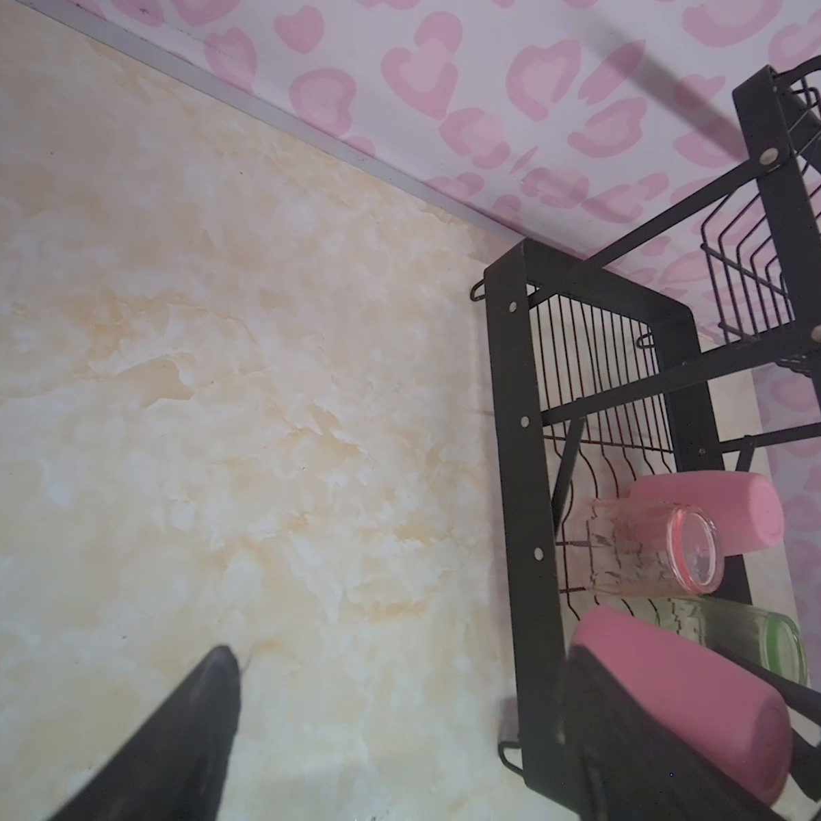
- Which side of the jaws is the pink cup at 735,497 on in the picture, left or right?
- right
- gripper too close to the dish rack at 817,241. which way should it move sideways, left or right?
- left
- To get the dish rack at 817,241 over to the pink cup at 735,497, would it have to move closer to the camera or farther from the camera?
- farther
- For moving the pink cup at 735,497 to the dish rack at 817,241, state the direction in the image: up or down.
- up
